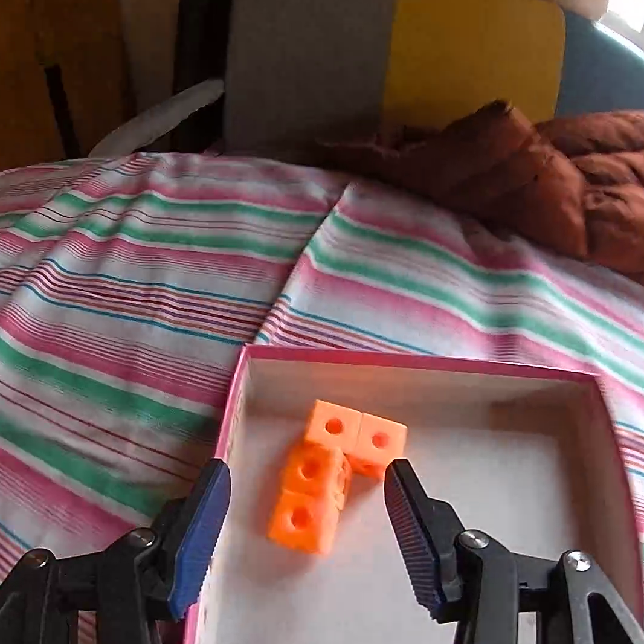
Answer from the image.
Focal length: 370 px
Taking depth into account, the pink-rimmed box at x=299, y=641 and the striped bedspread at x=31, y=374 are 21 cm apart.
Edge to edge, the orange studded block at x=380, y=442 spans 2 cm.
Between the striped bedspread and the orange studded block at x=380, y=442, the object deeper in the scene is the striped bedspread.
